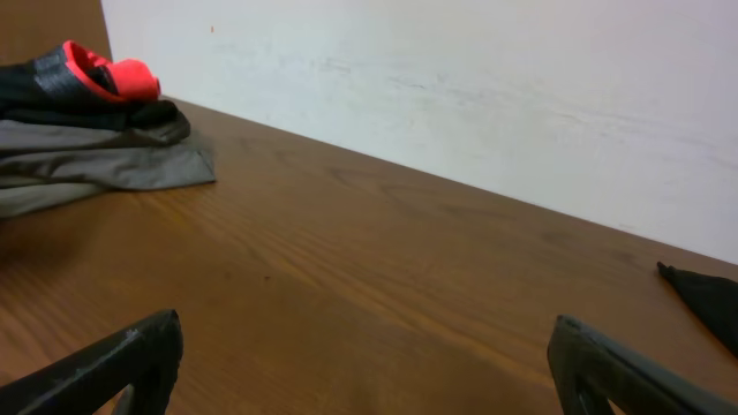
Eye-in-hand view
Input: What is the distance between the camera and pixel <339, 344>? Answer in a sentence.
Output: The camera is separated from pixel <339, 344> by 12.3 inches.
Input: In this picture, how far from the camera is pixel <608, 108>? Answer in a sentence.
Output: Pixel <608, 108> is at a depth of 19.5 inches.
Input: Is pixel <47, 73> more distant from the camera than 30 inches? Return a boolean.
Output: false
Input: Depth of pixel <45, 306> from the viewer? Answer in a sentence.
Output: The depth of pixel <45, 306> is 12.2 inches.
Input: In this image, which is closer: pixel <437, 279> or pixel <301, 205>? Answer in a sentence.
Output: Of pixel <437, 279> and pixel <301, 205>, nearest the camera position is pixel <437, 279>.
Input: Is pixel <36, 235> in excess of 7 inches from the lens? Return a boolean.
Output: true
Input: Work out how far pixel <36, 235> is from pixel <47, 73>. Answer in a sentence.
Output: From pixel <36, 235> to pixel <47, 73> it is 7.5 inches.
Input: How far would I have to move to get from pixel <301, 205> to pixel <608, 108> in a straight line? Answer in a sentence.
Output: The distance from pixel <301, 205> to pixel <608, 108> is 16.9 inches.
